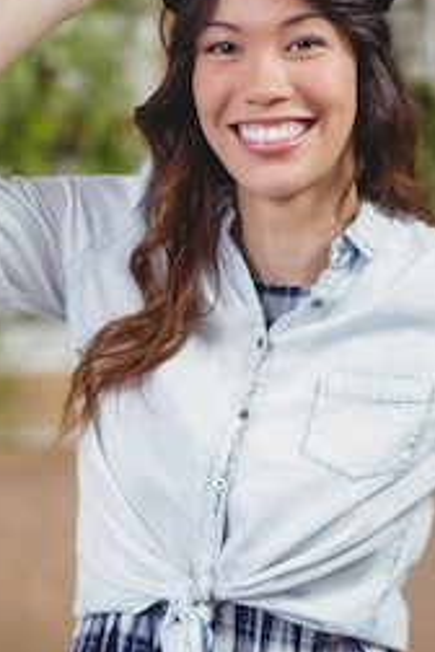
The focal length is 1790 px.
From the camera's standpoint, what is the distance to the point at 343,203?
65.4 inches

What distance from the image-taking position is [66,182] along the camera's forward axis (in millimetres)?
1735

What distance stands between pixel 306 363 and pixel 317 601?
209mm

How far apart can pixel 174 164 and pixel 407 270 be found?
0.25 metres

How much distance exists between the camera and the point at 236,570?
60.8 inches

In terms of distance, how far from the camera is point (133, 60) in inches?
158

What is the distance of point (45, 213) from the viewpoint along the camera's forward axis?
5.60 ft

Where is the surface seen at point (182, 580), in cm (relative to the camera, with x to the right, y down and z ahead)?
(-3, 22, 155)

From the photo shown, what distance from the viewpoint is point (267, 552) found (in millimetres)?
1533

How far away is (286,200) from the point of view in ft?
5.34

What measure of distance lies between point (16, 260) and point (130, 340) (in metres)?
0.16

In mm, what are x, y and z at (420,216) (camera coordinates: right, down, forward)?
(191, -103, 1678)

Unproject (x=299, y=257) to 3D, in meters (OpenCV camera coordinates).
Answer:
(0.07, -0.06, 1.65)

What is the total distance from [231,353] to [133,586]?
22 cm

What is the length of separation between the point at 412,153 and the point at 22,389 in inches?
95.1

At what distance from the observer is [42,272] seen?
1.72 m

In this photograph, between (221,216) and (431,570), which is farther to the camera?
(431,570)

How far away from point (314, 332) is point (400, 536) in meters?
0.20

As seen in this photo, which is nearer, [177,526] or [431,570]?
[177,526]

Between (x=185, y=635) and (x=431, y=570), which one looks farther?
(x=431, y=570)

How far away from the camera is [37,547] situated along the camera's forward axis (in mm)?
3467
